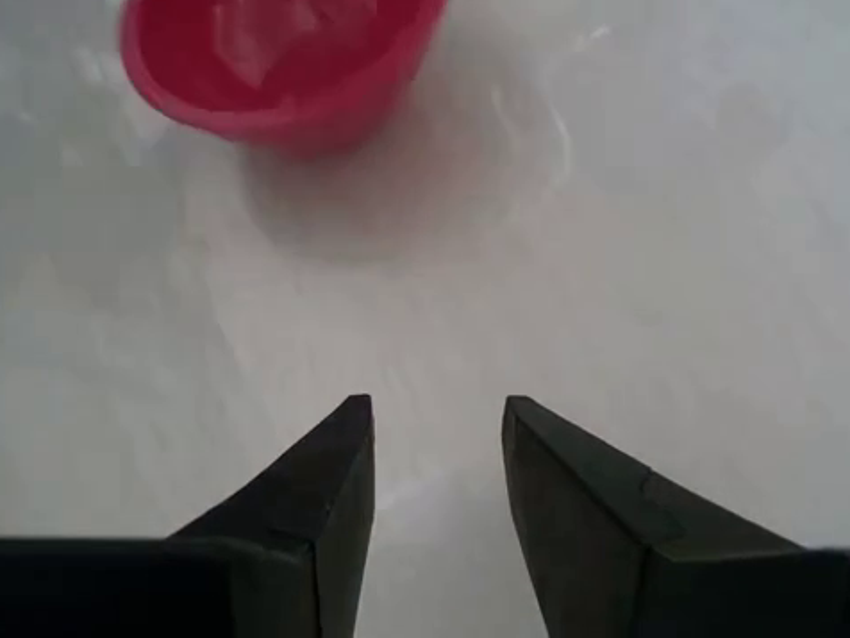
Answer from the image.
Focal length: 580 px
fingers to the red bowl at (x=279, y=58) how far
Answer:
0.190 m
